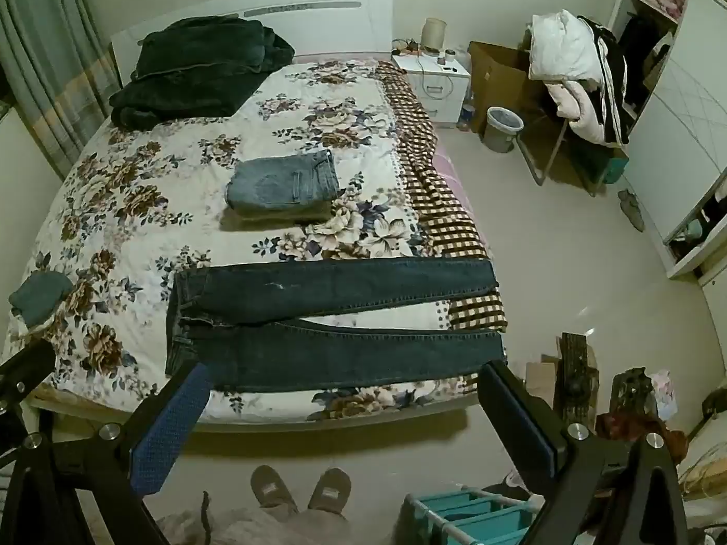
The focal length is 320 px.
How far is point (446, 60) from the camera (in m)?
1.984
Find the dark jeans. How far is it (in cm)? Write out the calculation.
Location: (232, 319)
Opposite edges: (330, 260), (336, 387)
Span in pixels = sqrt((336 - 330)**2 + (387 - 260)**2) = 127 px
Physical span ~ 39.4 cm
Distance = focal length * physical span / span in pixels = 320 * 39.4 / 127 = 99.3 cm
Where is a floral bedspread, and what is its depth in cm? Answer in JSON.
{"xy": [139, 209], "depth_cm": 114.8}
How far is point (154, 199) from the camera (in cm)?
117.4
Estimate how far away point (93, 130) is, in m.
1.643
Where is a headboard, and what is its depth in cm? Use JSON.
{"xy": [335, 16], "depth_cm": 174.7}
